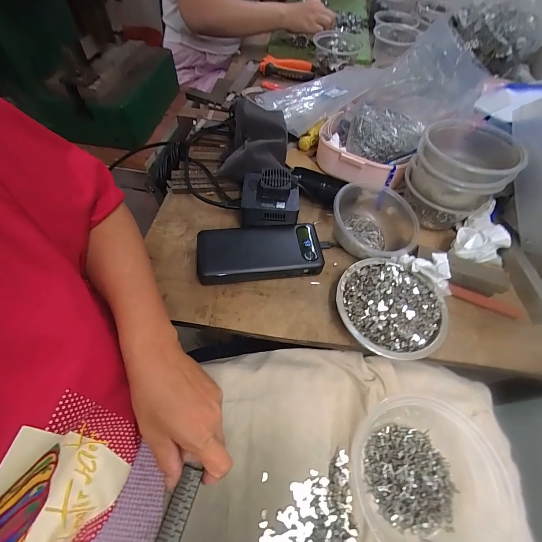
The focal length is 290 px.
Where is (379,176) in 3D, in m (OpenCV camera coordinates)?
(0.161, -0.140, 0.423)

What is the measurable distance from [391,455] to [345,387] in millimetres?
75

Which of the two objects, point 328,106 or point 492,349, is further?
point 328,106

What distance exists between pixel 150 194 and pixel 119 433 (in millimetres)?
465

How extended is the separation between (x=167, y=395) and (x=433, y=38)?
48.0 centimetres

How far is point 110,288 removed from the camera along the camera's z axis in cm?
26.1

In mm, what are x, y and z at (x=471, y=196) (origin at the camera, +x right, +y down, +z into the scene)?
(250, -93, 355)

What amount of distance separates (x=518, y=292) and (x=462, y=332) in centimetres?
11.1

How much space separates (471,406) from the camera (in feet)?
1.08

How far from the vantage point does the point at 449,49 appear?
330mm

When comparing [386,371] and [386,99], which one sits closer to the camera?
[386,371]

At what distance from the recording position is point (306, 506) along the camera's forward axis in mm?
263

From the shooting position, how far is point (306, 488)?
0.27 meters

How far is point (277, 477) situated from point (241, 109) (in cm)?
47.6

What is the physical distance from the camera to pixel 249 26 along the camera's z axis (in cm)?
73.5

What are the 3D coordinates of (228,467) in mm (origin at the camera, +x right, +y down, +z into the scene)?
(-36, 165, 240)

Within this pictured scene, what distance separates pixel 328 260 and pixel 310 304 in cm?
7.0

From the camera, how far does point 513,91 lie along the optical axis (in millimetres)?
378

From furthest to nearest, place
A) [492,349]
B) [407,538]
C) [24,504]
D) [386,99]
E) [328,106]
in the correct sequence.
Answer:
[328,106], [386,99], [492,349], [407,538], [24,504]

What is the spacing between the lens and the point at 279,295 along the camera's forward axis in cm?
35.5

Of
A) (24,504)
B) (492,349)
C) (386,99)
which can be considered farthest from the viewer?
(386,99)

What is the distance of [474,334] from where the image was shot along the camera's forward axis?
0.34 metres
